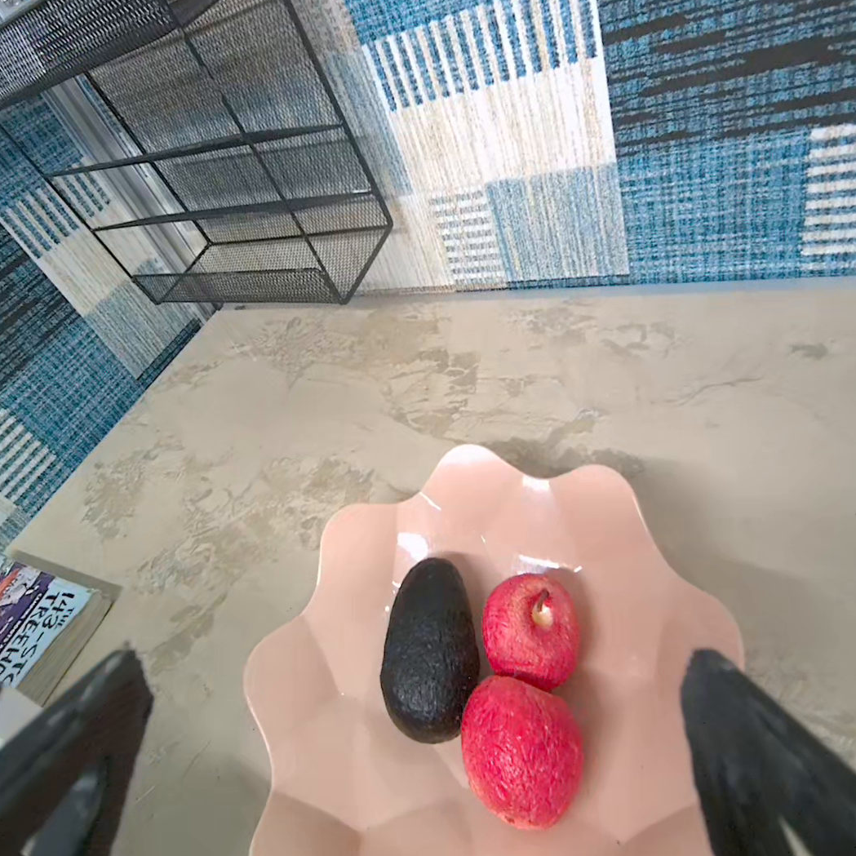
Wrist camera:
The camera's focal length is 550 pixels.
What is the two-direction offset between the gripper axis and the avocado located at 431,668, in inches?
0.5 in to the right, then 6.8 in down

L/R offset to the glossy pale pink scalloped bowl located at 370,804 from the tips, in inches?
0.8 in to the left

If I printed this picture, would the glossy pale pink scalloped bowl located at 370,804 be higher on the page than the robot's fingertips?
no

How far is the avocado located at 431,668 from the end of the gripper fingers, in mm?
218 mm

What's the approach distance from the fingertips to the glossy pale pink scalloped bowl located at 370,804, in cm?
10.1 cm

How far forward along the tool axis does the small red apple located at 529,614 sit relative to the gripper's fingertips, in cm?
14.4 cm

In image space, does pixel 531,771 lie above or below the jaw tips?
below

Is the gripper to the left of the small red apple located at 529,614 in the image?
yes

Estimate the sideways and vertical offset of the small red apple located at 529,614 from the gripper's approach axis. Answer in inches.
2.5 in to the right, then 5.8 in down

